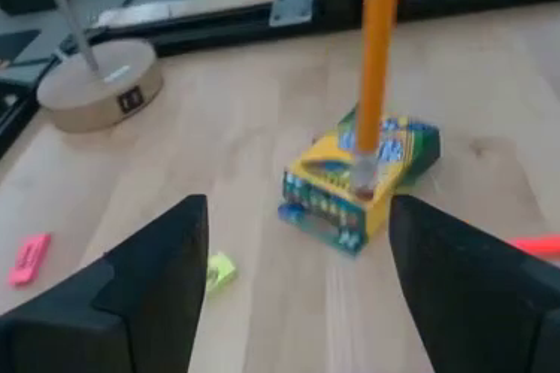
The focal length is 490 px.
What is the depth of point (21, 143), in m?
0.526
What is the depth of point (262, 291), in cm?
31.4
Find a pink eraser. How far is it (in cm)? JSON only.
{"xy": [33, 249], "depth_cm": 38.2}
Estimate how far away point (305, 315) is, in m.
0.293
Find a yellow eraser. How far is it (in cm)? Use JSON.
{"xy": [221, 270], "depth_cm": 32.6}
